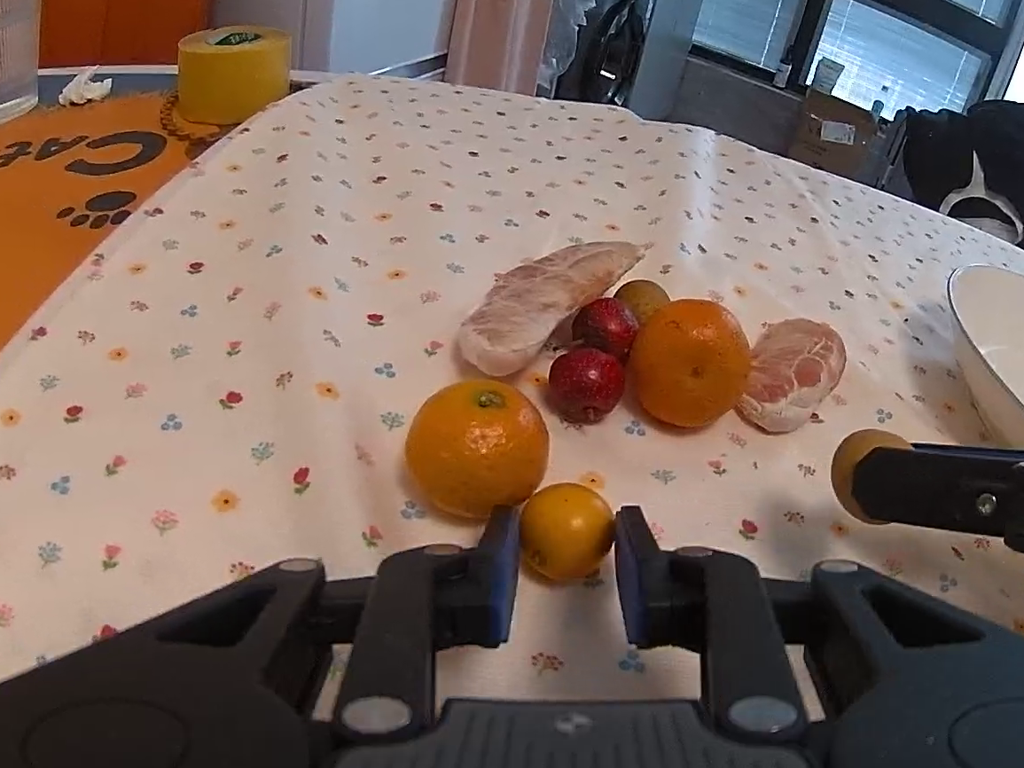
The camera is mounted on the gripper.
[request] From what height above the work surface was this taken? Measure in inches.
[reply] 6.0
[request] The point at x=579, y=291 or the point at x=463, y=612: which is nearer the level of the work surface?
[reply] point at x=579, y=291
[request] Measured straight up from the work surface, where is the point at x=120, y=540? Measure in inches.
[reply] 0.0
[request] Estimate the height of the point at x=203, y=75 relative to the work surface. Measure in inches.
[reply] 1.0
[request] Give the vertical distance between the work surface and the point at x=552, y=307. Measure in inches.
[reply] 0.9
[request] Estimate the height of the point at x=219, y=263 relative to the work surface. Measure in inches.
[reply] 0.0
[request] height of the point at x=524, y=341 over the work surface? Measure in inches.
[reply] 0.9
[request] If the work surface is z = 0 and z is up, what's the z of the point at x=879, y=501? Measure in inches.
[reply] 1.8
